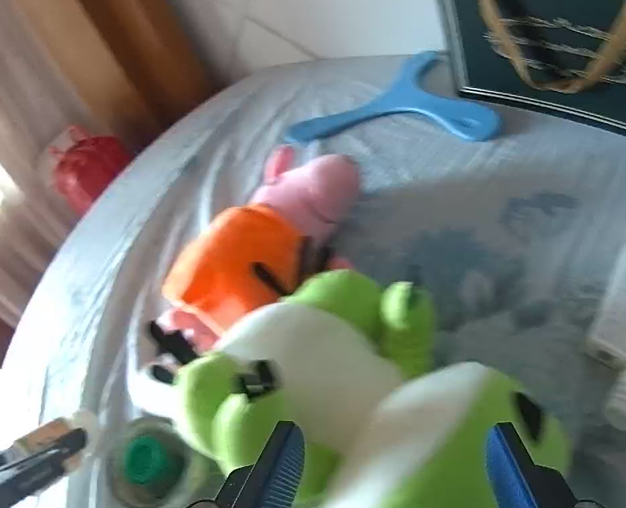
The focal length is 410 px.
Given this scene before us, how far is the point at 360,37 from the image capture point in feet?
2.025

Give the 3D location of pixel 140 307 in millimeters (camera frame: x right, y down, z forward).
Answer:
(-197, 53, 436)

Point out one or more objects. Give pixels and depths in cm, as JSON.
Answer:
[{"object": "dark gift bag", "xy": [570, 46], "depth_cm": 30.4}]

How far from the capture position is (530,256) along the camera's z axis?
0.287 m

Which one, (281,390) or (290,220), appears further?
(290,220)

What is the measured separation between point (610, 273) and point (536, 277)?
6.1 centimetres

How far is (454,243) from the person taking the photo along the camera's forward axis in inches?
12.71

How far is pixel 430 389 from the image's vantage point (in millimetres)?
167

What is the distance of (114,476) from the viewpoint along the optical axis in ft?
0.872

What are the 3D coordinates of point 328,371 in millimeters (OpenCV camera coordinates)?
(7, 58, 198)

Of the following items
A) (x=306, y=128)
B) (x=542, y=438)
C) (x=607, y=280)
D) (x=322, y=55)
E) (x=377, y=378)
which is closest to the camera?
(x=542, y=438)

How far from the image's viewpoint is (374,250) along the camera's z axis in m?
0.352

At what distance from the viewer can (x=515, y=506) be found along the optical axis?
0.231 feet

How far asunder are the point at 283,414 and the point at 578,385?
0.616ft

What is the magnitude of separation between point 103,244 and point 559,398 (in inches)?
24.24

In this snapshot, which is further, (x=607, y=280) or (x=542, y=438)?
(x=607, y=280)

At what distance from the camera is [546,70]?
0.344m

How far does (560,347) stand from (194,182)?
1.611 feet
